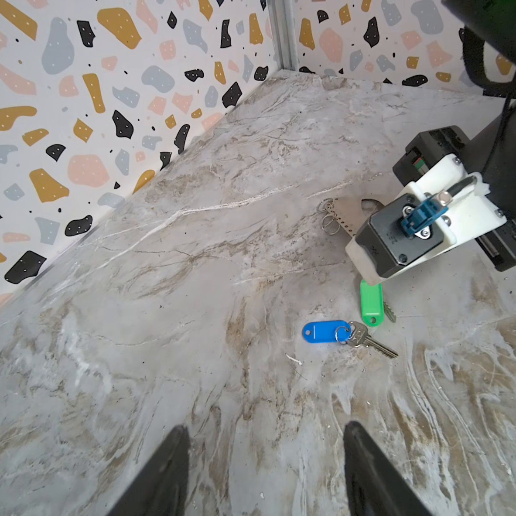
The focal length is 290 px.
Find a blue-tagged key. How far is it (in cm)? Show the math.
Location: (320, 331)
Edge pixels: (302, 332), (351, 331)
Size in pixels = sqrt((351 - 302)**2 + (332 - 331)**2) = 49 px
True size ~ 5.0 cm
Depth = focal length * true size / size in pixels = 290 * 5.0 / 49 = 29.6 cm
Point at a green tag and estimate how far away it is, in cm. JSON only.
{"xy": [375, 295], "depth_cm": 30.1}
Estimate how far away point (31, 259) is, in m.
0.474
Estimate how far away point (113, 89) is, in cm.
46.5
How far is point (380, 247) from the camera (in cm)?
17.0
